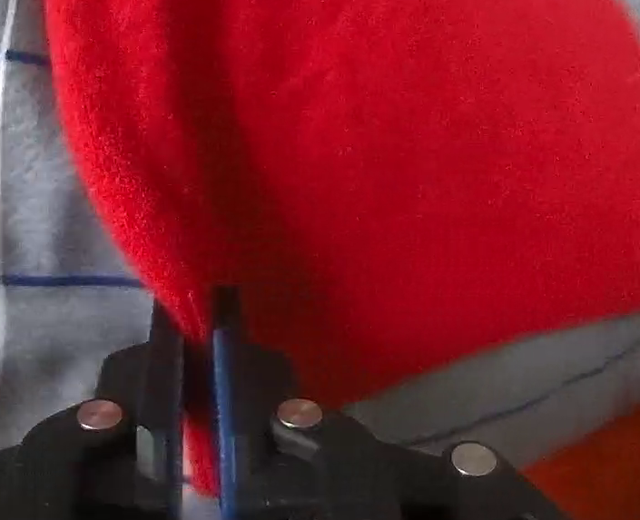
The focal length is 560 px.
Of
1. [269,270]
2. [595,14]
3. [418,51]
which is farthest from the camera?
[595,14]

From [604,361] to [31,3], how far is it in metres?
0.22

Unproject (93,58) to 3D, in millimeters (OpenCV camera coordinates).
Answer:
(-46, -41, 102)

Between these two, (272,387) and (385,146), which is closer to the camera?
(272,387)

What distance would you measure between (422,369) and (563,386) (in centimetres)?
6.6

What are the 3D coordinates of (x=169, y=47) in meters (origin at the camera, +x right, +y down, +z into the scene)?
(-0.032, -0.046, 0.111)

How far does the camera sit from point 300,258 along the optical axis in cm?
12.8

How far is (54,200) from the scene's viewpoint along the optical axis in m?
0.10

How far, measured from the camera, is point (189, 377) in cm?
9.9

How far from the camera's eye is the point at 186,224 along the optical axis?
0.352ft

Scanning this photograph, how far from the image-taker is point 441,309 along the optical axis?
148 mm

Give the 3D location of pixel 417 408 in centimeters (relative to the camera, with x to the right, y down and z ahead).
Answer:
(2.7, 4.0, 14.5)

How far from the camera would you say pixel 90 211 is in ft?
0.34

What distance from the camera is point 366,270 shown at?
0.14 metres

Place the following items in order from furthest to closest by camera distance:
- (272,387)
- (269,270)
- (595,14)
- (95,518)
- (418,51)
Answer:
(595,14), (418,51), (269,270), (272,387), (95,518)

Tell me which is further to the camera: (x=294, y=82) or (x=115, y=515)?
(x=294, y=82)

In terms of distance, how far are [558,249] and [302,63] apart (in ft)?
0.35

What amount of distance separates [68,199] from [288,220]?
49 mm

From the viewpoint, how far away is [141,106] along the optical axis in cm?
10.6

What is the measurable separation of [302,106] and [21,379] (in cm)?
9.0

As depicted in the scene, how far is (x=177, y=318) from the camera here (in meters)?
0.10

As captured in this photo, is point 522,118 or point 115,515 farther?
point 522,118
